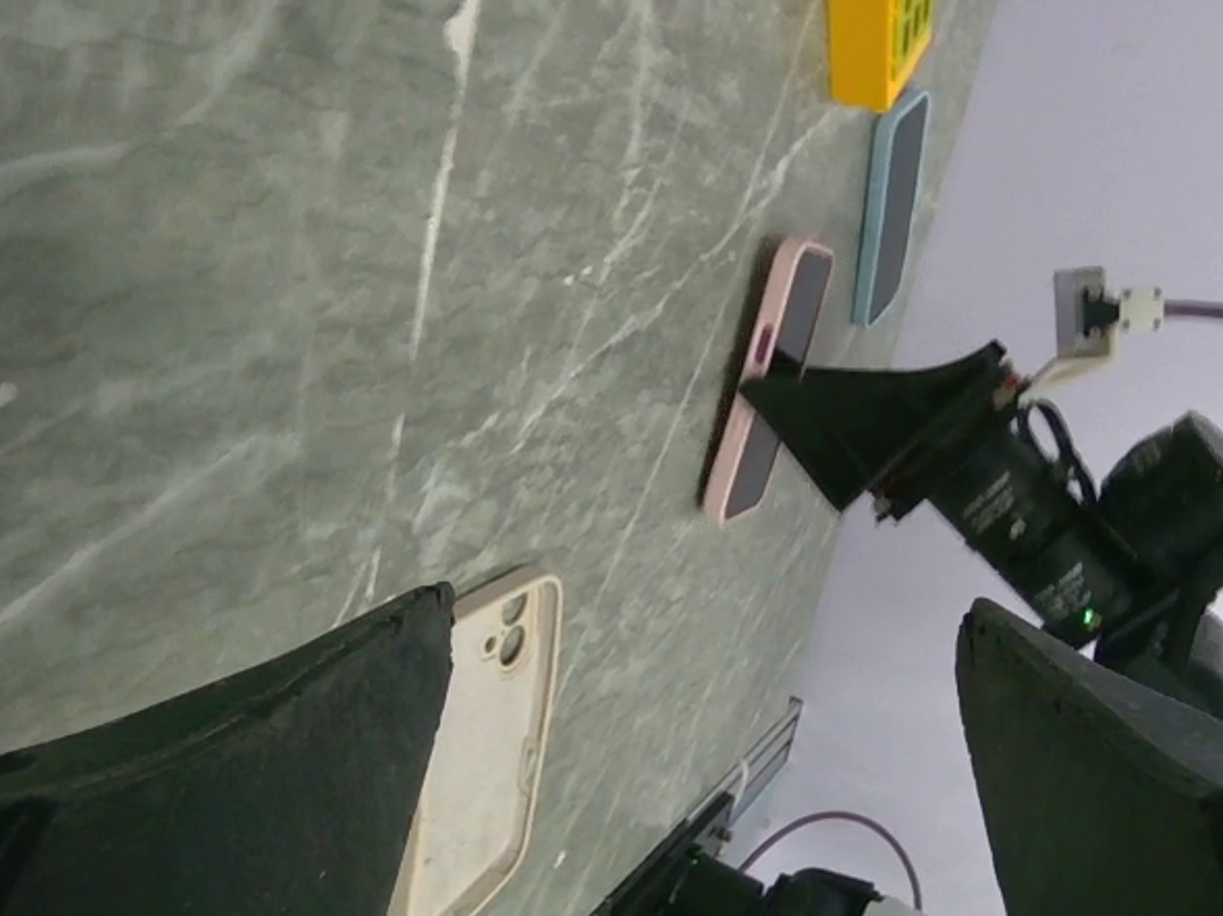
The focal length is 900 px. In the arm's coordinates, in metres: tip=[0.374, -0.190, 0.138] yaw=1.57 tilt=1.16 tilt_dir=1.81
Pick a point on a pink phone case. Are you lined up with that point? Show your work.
Pink phone case: at (787, 258)
Spot straight below the gripper: (178, 434)
Gap right in the picture ≈ 0.316 m
Gap up in the picture ≈ -0.080 m, after correcting for the viewing angle (in raw pixels, the point is above the landing spot)
Picture right, in the arm's axes = (cos(yaw), sin(yaw)) = (cos(1.57), sin(1.57)) = (0.001, 1.000)
Picture up, in the arm's axes = (-sin(yaw), cos(yaw)) = (-1.000, 0.001)
Move = gap right × picture right + gap up × picture up = 0.316 × (0.001, 1.000) + (-0.080) × (-1.000, 0.001) = (0.080, 0.316) m
Goal = tip + move = (0.374, -0.190) + (0.080, 0.316) = (0.454, 0.126) m
Length of the move = √(0.080² + 0.316²) = 0.326 m
Lined up (within 0.02 m)? 0.326 ≥ 0.02, so no
